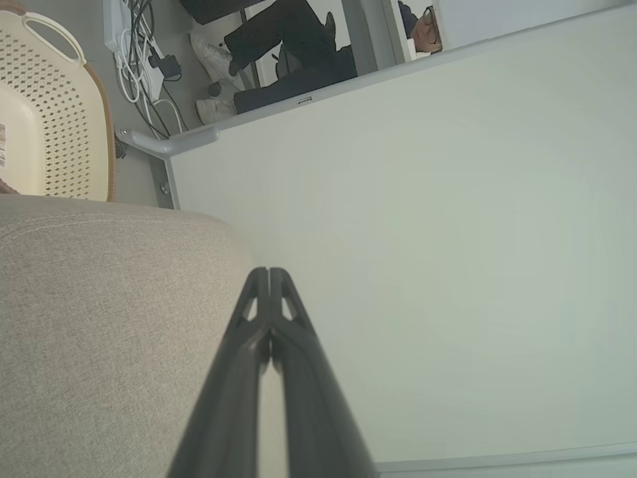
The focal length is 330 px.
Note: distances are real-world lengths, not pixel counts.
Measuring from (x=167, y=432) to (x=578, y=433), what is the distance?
3.219 feet

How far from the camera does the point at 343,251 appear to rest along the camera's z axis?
874 mm

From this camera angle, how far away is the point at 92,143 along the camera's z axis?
58.7cm

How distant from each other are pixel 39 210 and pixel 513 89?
940 mm

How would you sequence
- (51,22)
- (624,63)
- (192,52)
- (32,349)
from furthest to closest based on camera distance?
(192,52)
(624,63)
(51,22)
(32,349)

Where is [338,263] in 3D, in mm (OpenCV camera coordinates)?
(51, 67, 876)

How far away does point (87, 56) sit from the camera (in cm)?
80.2

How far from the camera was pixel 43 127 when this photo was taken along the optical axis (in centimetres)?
58.5

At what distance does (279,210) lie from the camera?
0.897 m

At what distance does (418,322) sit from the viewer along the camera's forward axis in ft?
2.786

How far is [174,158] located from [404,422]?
0.982 meters

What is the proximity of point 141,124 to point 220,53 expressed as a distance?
0.910m

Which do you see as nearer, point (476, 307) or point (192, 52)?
point (476, 307)

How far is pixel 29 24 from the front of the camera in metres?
0.486

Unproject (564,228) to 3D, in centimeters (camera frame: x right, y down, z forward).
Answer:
(55.6, -2.4, 80.2)

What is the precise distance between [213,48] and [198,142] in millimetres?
1029

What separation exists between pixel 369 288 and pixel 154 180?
27.89 inches

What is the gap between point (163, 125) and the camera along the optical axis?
3.613 feet

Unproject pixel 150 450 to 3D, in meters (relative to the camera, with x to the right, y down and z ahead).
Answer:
(-0.121, 0.154, 0.213)

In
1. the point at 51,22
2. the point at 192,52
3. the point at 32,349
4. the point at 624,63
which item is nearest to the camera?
the point at 32,349

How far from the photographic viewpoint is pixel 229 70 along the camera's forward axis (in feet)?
5.446

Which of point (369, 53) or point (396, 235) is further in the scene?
point (369, 53)

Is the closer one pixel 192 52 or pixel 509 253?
pixel 509 253
